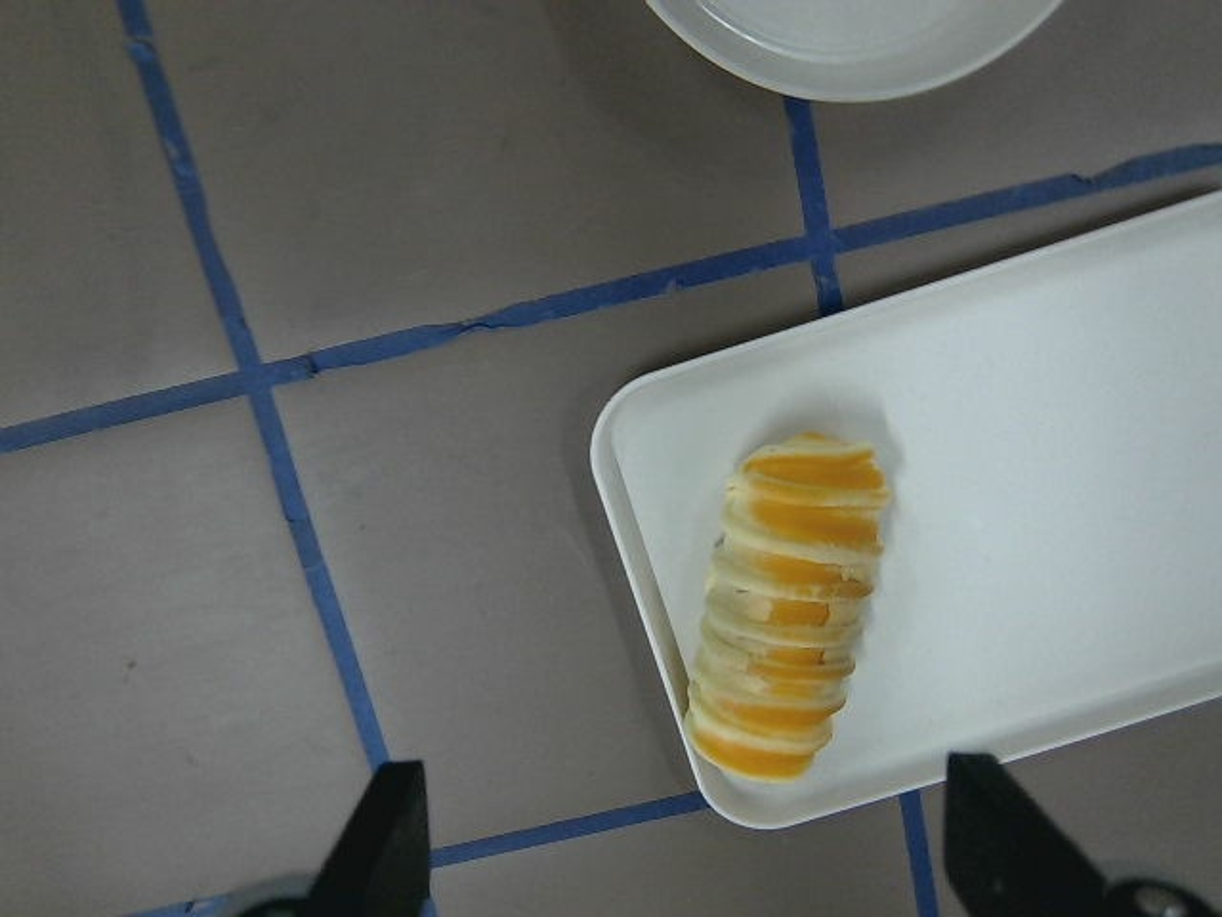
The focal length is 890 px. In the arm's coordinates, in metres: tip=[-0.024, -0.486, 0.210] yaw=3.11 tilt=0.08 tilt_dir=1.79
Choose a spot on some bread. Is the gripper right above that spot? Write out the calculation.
Bread: at (799, 549)
Going straight down, the gripper lands at: (633, 495)
Error right in the image ~ 0.063 m
Error up in the image ~ -0.014 m
Image right, in the arm's axes = (cos(yaw), sin(yaw)) = (cos(3.11), sin(3.11)) = (-1.000, 0.032)
Image up, in the arm's axes = (-sin(yaw), cos(yaw)) = (-0.032, -1.000)
Move = error right * image right + error up * image up = 0.063 * (-1.000, 0.032) + (-0.014) * (-0.032, -1.000) = (-0.063, 0.016) m
Target = tip + move = (-0.024, -0.486) + (-0.063, 0.016) = (-0.087, -0.470) m
Distance to move = sqrt((-0.063)**2 + 0.016**2) = 0.065 m
Lined up (within 0.02 m)? 0.065 >= 0.02, so no
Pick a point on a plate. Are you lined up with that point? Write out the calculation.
Plate: at (1033, 396)
Going straight down, the gripper lands at: (633, 495)
Error right in the image ~ 0.171 m
Error up in the image ~ 0.038 m
Image right, in the arm's axes = (cos(yaw), sin(yaw)) = (cos(3.11), sin(3.11)) = (-1.000, 0.032)
Image up, in the arm's axes = (-sin(yaw), cos(yaw)) = (-0.032, -1.000)
Move = error right * image right + error up * image up = 0.171 * (-1.000, 0.032) + 0.038 * (-0.032, -1.000) = (-0.172, -0.033) m
Target = tip + move = (-0.024, -0.486) + (-0.172, -0.033) = (-0.196, -0.519) m
Distance to move = sqrt((-0.172)**2 + (-0.033)**2) = 0.175 m
Lined up (within 0.02 m)? 0.175 >= 0.02, so no
